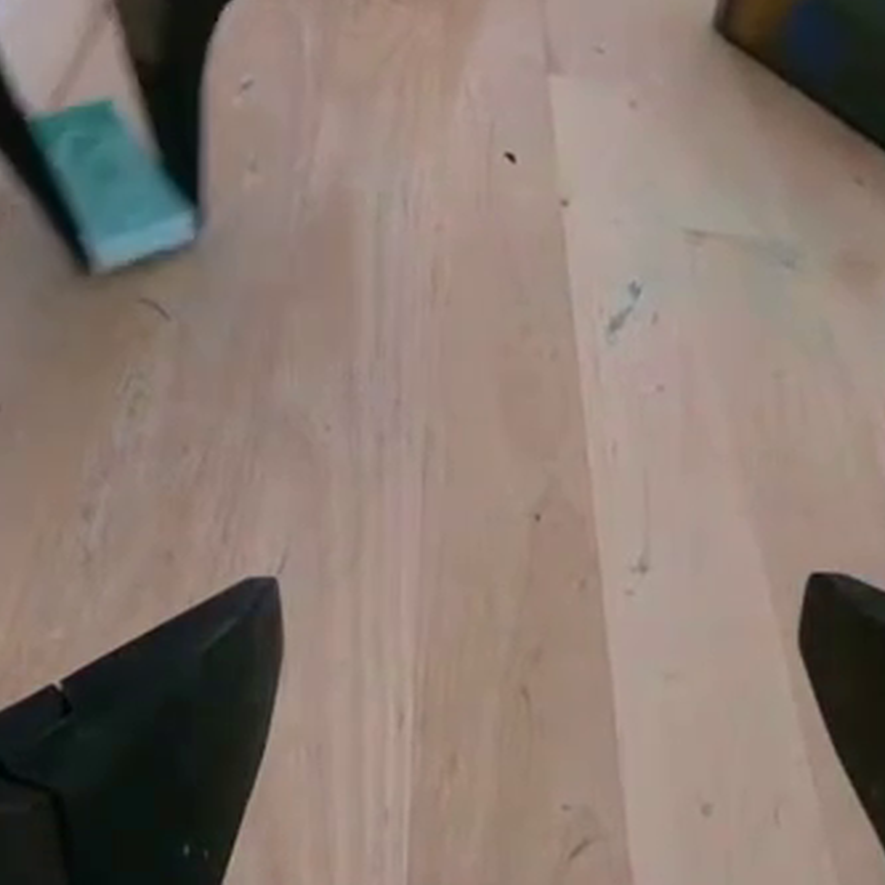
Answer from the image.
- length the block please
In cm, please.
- Around 4 cm long.
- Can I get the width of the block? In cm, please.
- My estimate is 3 cm.
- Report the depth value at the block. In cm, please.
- Approximately 25 cm.
